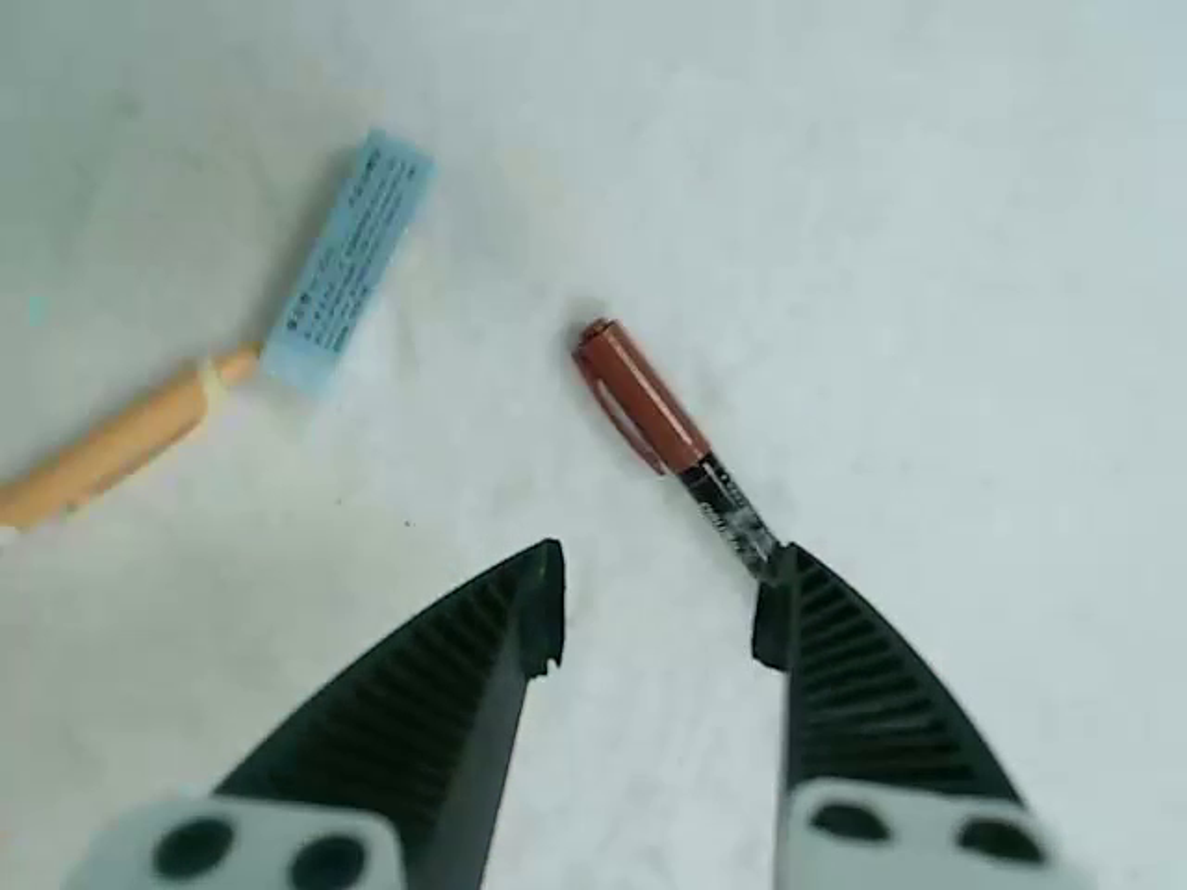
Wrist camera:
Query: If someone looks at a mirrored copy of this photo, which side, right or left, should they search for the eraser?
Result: right
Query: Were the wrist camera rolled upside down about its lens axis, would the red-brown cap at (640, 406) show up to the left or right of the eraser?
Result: left
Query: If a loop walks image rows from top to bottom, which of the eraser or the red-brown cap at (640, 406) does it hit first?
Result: the eraser
